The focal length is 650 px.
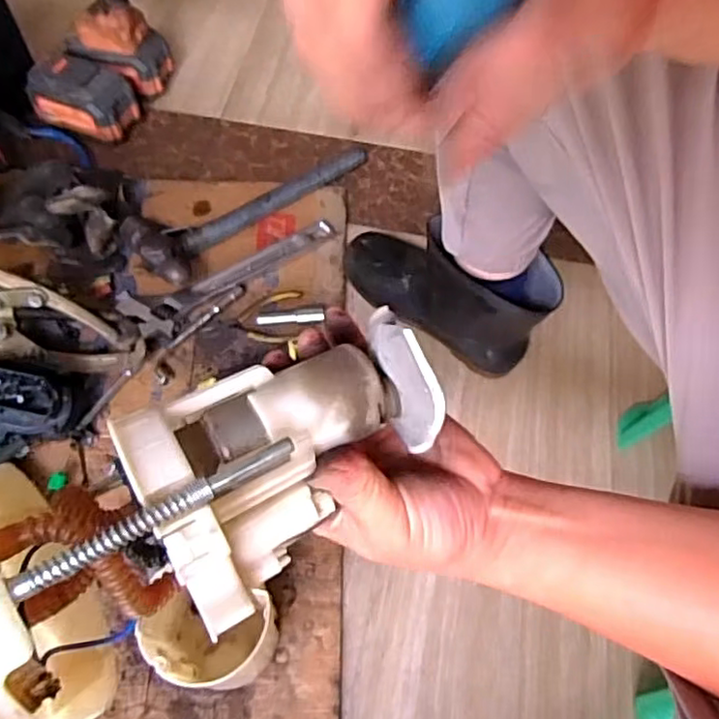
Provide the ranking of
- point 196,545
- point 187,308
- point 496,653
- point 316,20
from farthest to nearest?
1. point 187,308
2. point 496,653
3. point 196,545
4. point 316,20

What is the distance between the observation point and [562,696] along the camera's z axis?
0.582m

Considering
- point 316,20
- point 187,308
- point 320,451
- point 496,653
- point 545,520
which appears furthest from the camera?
point 187,308

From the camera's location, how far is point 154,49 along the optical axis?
930mm

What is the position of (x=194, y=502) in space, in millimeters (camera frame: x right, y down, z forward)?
(-57, 50, 223)

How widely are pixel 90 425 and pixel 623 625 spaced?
578 mm

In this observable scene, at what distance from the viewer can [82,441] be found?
2.247 ft

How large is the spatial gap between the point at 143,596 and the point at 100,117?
2.572 ft

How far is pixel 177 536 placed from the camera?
220 mm

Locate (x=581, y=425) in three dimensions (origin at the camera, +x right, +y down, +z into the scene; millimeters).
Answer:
(248, 75, 716)

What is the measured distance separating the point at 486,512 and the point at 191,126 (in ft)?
2.694

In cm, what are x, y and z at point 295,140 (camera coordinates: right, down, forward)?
(-9.2, -31.5, 94.4)

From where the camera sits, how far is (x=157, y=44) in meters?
0.936

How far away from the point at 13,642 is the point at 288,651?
44.9 cm

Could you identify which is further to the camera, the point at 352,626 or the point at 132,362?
the point at 132,362

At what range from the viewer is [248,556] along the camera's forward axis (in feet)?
0.905

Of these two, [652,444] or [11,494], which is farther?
[652,444]

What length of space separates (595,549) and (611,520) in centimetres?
1.6

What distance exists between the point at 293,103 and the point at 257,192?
0.218m

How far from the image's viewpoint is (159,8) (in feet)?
3.416

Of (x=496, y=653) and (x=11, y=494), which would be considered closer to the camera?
(x=11, y=494)

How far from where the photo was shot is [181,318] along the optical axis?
2.496 feet

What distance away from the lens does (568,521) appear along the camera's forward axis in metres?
0.300
